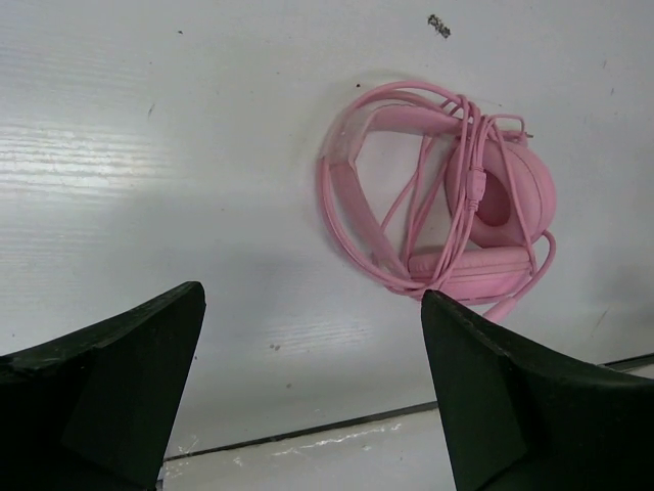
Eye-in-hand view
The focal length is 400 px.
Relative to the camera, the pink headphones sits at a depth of 0.352 m.
